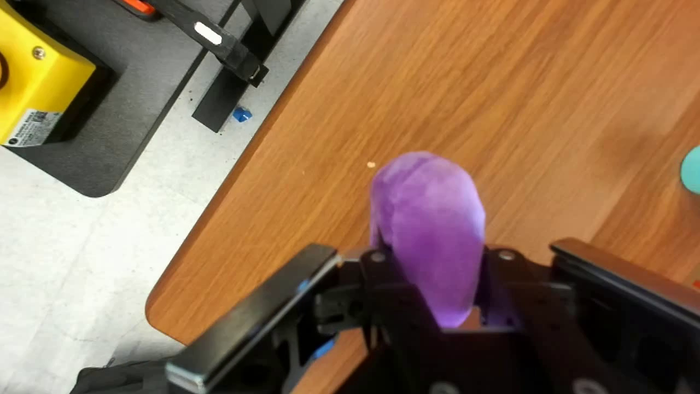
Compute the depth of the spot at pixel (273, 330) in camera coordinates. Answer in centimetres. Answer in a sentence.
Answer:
The spot at pixel (273, 330) has a depth from the camera of 9.4 cm.
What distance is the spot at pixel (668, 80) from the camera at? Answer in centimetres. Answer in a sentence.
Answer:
Along the camera's viewing axis, the spot at pixel (668, 80) is 29.2 cm out.
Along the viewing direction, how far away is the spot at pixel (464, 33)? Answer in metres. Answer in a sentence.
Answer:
The distance between the lens and the spot at pixel (464, 33) is 0.277 m.
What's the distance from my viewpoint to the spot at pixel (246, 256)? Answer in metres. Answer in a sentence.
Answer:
The distance between the lens and the spot at pixel (246, 256) is 0.287 m.
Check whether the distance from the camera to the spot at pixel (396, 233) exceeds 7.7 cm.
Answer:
Yes
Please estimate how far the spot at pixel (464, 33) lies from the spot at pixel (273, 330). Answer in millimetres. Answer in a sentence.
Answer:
The 3D distance between the spot at pixel (464, 33) and the spot at pixel (273, 330) comes to 252 mm.
